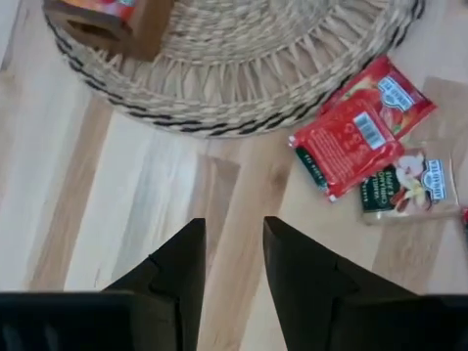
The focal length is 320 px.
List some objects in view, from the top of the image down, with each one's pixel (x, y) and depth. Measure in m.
1. red tea packet: [400, 105], 0.259 m
2. red tea packet: [344, 148], 0.264 m
3. beige tea packet: [420, 184], 0.260 m

